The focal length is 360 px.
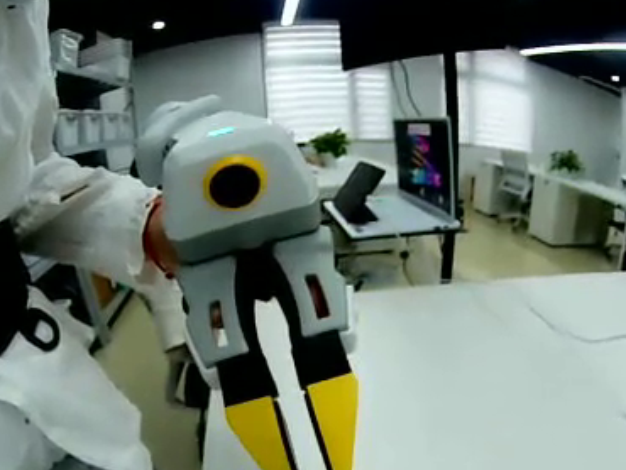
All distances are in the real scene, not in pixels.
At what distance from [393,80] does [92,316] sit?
4.13 m

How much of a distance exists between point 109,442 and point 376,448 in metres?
0.28

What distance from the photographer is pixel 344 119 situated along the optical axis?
14.557 ft

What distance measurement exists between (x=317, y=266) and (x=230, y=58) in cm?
458.5

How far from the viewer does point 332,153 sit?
3.15 metres

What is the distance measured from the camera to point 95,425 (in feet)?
0.60

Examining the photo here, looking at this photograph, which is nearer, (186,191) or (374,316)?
(186,191)

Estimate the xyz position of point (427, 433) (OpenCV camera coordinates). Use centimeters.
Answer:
(13.3, 22.0, 34.7)

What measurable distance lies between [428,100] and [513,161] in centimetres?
131.2

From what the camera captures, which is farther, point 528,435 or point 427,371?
point 427,371

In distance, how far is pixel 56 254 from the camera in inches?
10.87

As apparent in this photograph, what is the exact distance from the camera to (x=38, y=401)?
148 mm

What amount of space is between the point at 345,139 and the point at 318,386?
3178mm

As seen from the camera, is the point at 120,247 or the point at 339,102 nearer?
the point at 120,247

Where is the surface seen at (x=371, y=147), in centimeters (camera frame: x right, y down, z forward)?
(74.5, -116.1, 457.4)

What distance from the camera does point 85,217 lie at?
26.6 cm

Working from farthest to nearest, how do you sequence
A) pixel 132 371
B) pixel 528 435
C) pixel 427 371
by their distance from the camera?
pixel 132 371 > pixel 427 371 > pixel 528 435

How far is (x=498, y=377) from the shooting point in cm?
43.0

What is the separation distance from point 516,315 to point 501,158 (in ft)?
13.25

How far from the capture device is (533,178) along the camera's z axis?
3.47 metres

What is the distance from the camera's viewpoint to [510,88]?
4272 millimetres

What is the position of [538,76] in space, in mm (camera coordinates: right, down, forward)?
(3244, -2591, 4229)

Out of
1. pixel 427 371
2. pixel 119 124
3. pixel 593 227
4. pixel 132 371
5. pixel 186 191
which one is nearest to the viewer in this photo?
pixel 186 191
